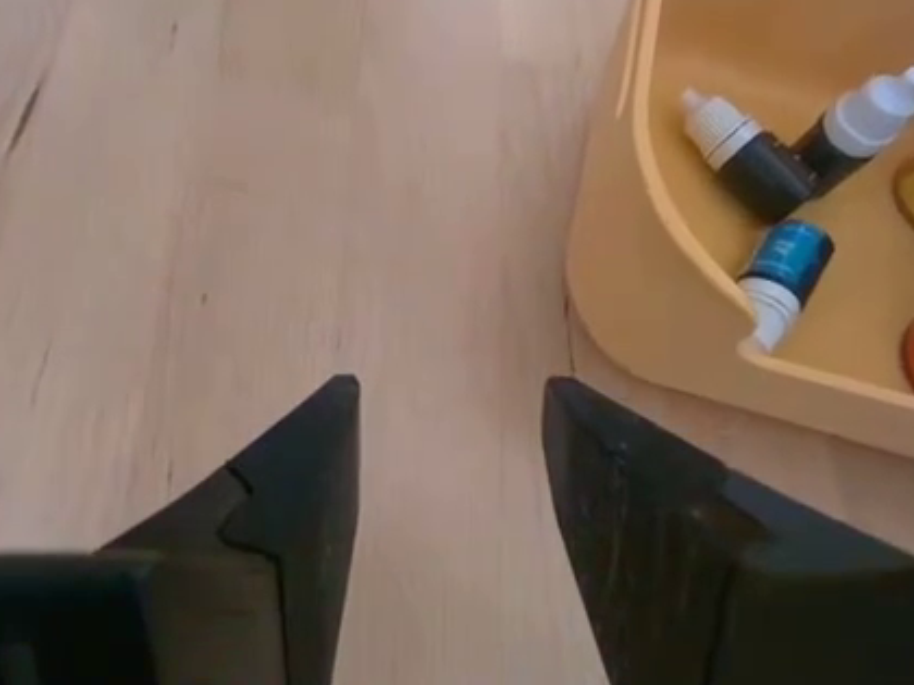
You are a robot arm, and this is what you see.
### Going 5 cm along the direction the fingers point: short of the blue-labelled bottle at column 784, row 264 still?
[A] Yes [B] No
[A] Yes

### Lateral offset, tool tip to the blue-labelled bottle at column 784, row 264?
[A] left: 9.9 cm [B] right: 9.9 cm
[B] right: 9.9 cm

